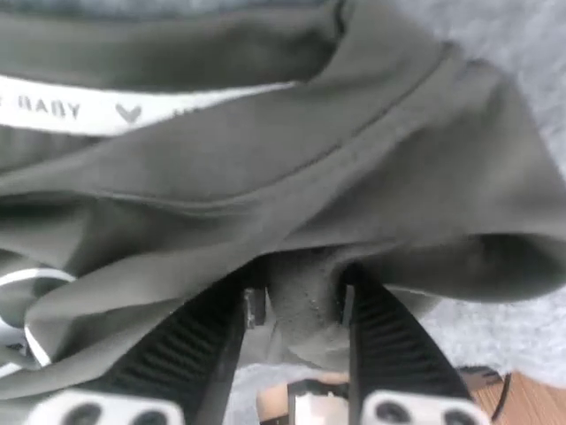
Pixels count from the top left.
Input: How far from the camera would you say point x=109, y=21 is (cm)?
Output: 8.1
Input: What is the Euclidean distance between point x=157, y=367 and point x=33, y=57 (cm)?
Output: 6.9
Input: Work out how far point x=314, y=81 is from the camera's viewpoint. Report lengths in cm.
Output: 8.8
